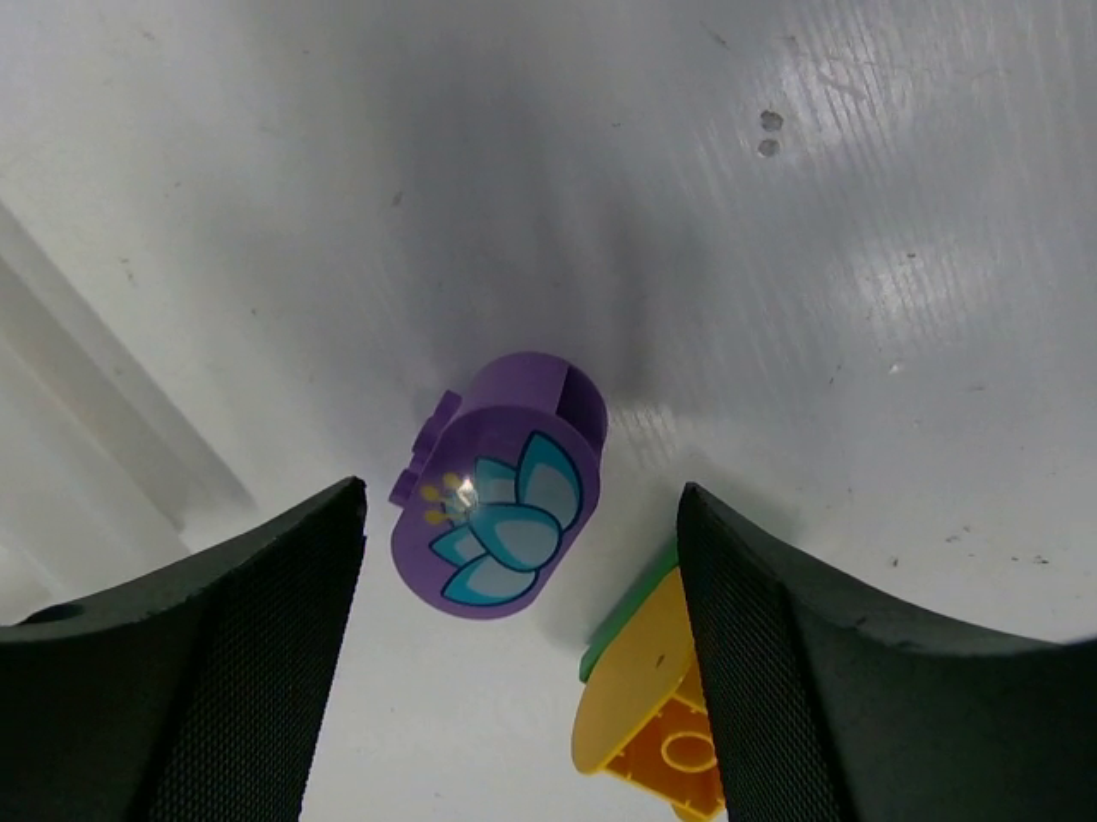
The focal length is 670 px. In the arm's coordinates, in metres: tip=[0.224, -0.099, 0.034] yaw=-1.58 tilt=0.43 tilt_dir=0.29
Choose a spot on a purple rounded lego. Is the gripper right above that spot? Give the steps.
Purple rounded lego: at (497, 492)
Where the gripper would land: (519, 493)
Error right in the picture: about -0.005 m
Error up in the picture: about 0.000 m
Picture right, in the arm's axes = (cos(yaw), sin(yaw)) = (cos(-1.58), sin(-1.58)) = (-0.009, -1.000)
Picture up, in the arm's axes = (-sin(yaw), cos(yaw)) = (1.000, -0.009)
Move = error right * picture right + error up * picture up = -0.005 * (-0.009, -1.000) + 0.000 * (1.000, -0.009) = (0.000, 0.005) m
Goal = tip + move = (0.224, -0.099) + (0.000, 0.005) = (0.224, -0.094) m
Distance to move = sqrt(0.000^2 + 0.005^2) = 0.005 m
Lined up (within 0.02 m)? 0.005 < 0.02, so yes
